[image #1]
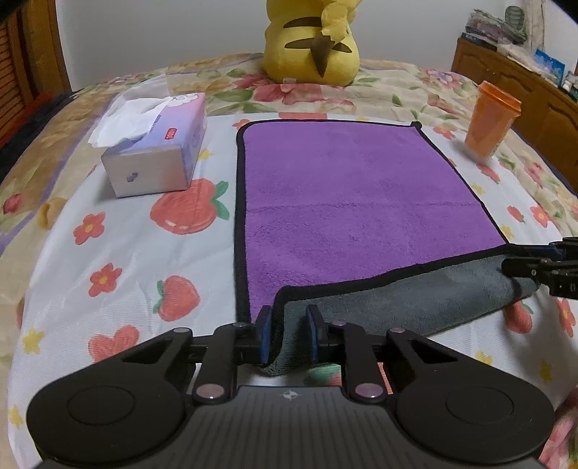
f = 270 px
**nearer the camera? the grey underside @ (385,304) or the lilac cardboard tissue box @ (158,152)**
The grey underside

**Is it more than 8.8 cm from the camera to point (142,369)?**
No

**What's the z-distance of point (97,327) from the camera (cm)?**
Approximately 16.0 cm

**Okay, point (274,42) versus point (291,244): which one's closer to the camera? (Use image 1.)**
Point (291,244)

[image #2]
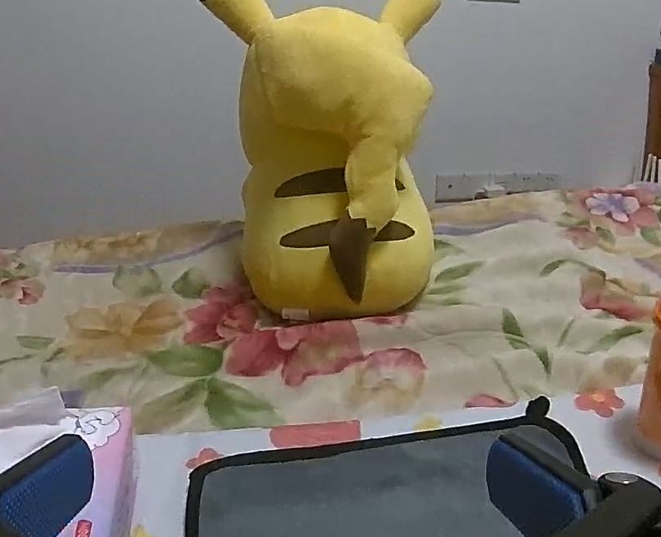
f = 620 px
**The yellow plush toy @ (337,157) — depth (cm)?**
Approximately 68.5 cm

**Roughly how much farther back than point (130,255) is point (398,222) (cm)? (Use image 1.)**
Approximately 4.2 cm

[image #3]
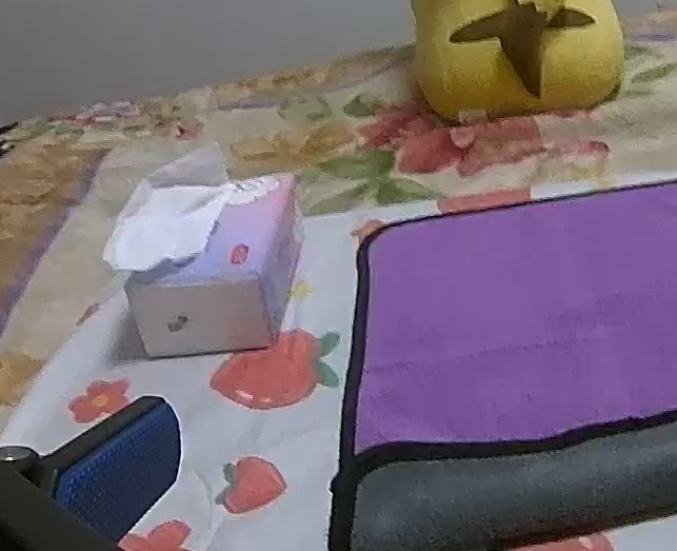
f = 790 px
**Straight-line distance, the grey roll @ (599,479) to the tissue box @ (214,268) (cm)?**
Approximately 26.7 cm

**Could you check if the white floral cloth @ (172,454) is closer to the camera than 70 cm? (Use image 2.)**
Yes

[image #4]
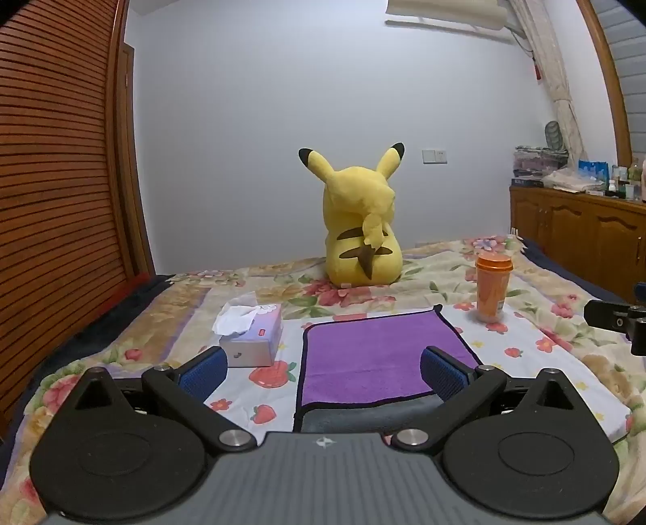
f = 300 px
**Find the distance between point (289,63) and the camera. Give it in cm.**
Approximately 155.3 cm

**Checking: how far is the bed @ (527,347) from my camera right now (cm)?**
Approximately 46.1 cm

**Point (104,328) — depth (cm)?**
Approximately 60.9 cm

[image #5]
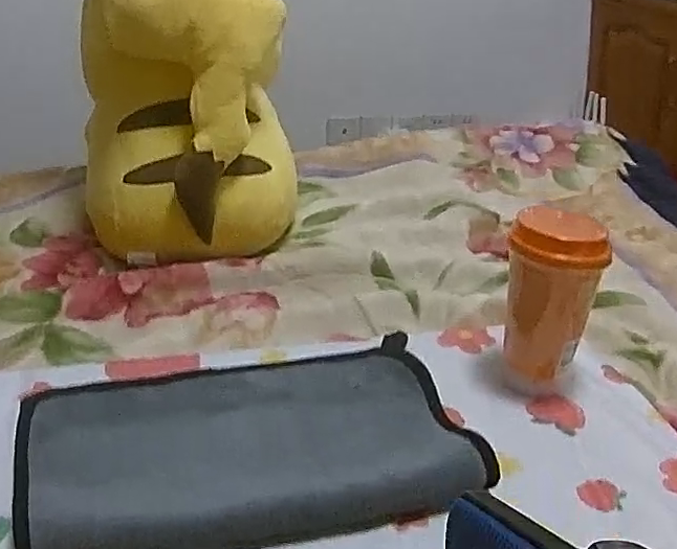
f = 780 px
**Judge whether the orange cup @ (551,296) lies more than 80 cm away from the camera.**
No

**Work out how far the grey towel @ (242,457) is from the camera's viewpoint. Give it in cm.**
Approximately 50.1 cm

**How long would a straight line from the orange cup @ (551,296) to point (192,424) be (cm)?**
Approximately 28.3 cm

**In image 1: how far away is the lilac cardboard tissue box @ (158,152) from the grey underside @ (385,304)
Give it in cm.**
Approximately 23.6 cm

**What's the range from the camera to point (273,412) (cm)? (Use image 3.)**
Approximately 44.4 cm

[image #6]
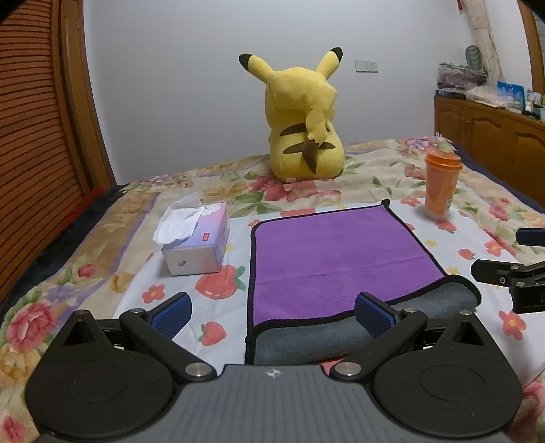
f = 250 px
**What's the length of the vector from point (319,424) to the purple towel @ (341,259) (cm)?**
Approximately 36.8 cm

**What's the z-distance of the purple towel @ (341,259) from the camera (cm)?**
Approximately 39.5 cm

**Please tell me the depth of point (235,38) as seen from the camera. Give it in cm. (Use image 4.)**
Approximately 146.1 cm

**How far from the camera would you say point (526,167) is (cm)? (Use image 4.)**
Approximately 160.5 cm

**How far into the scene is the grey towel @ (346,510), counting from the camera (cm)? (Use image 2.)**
Approximately 41.4 cm

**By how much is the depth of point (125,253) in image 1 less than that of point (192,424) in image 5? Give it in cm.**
33.3 cm

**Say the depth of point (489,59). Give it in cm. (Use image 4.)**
Approximately 151.4 cm

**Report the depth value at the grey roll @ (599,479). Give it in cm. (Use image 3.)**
Approximately 32.6 cm

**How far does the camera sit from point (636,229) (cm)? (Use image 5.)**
Approximately 101.0 cm

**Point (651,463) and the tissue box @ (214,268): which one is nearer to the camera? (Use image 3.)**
Point (651,463)

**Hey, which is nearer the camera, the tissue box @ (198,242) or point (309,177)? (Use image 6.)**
The tissue box @ (198,242)

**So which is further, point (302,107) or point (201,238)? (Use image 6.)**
Point (302,107)

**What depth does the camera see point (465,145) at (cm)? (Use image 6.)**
Approximately 132.8 cm

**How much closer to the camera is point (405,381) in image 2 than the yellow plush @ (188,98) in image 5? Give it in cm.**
17.2 cm

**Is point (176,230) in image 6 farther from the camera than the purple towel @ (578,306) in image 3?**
No

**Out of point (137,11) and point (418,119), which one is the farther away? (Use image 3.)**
Point (137,11)

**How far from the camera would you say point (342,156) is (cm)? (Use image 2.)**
Approximately 68.1 cm

